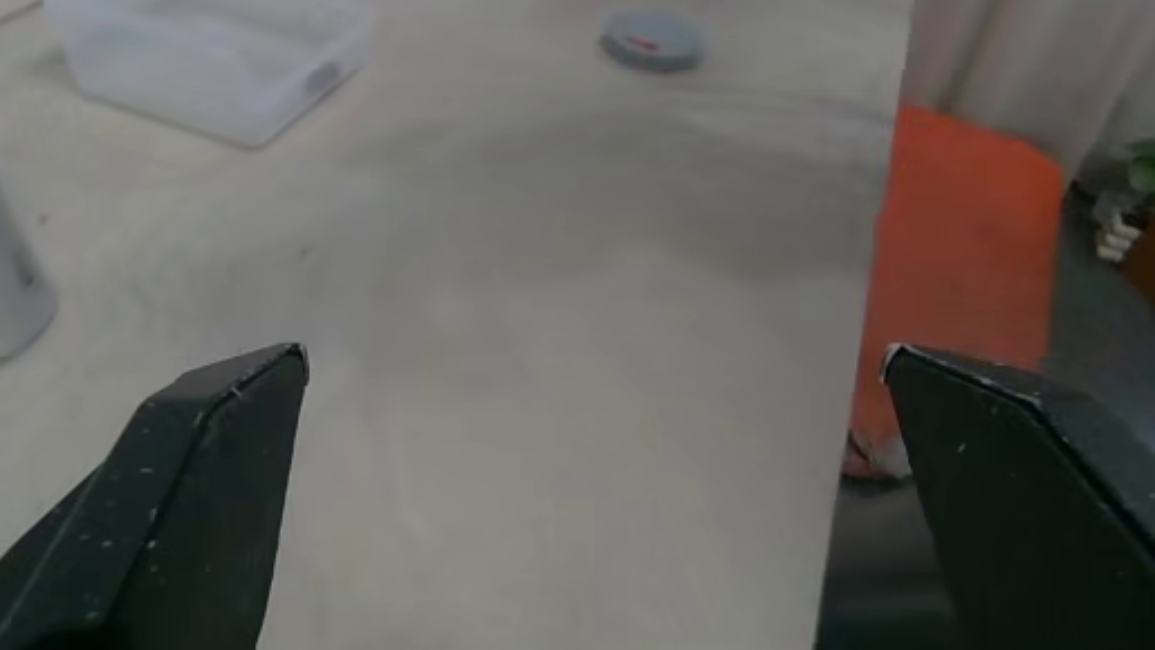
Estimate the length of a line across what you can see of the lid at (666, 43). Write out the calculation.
True size ≈ 5.4 cm
Opposite edges: (599, 43), (703, 43)
Size in the image = 703 - 599 = 104 px
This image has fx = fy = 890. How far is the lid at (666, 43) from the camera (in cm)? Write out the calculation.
Depth = focal length · true size / size in the image = 890 · 5.4 / 104 = 46.2 cm
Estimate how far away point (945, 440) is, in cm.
9.1
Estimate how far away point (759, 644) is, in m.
0.215
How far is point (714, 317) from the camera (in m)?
0.299
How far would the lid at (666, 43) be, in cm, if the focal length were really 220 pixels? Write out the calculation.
Depth = focal length · true size / size in the image = 220 · 5.4 / 104 = 11.4 cm
